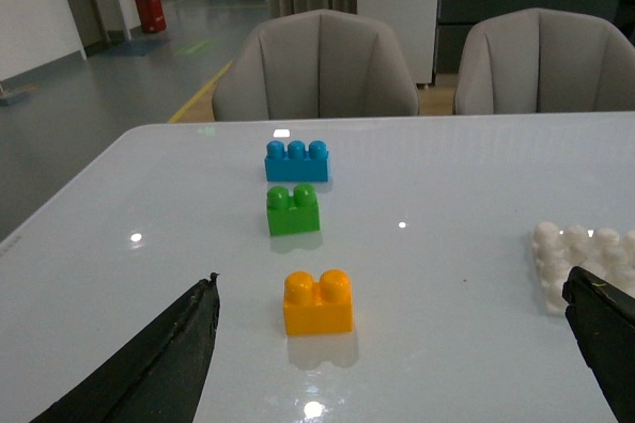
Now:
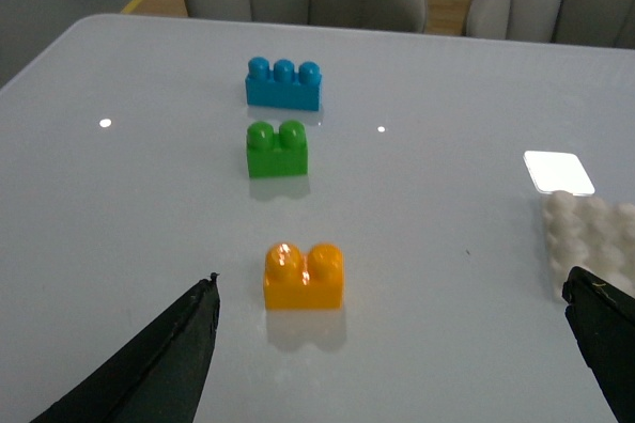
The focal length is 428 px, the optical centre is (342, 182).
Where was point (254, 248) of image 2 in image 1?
[276, 289]
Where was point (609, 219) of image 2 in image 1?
[590, 242]
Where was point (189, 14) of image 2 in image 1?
[216, 120]
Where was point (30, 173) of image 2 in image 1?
[87, 245]
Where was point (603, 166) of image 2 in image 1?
[587, 205]
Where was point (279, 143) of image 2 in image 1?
[294, 203]
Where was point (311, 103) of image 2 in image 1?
[321, 174]
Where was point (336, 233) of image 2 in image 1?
[346, 273]
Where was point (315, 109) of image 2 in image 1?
[325, 180]
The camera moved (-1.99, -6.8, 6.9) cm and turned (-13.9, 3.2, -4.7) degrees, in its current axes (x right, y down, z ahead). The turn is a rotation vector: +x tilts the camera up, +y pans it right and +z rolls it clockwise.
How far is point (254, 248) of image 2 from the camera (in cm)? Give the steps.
Match in image 1: (276, 289)
Lens distortion: small
Without the rotation = (276, 289) rotated by (13.9, -3.2, 4.7) degrees = (249, 177)
Parallax in y = 177 - 248 = -71 px
Pixels from centre = 177 - 182 = -5 px
Depth = (focal length * move down - pixels from centre * move ahead) / parallax = (428 * (-6.8) - (-5) * 6.9) / (-71) = (-2910.4 - (-34.5)) / (-71) = -2875.9 / (-71) = 40.5 cm
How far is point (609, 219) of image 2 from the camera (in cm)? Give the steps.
Match in image 1: (590, 242)
Lens distortion: small
Without the rotation = (590, 242) rotated by (13.9, -3.2, 4.7) degrees = (556, 156)
Parallax in y = 156 - 219 = -63 px
Pixels from centre = 156 - 182 = -26 px
Depth = (focal length * move down - pixels from centre * move ahead) / parallax = (428 * (-6.8) - (-26) * 6.9) / (-63) = (-2910.4 - (-179.4)) / (-63) = -2731 / (-63) = 43.3 cm
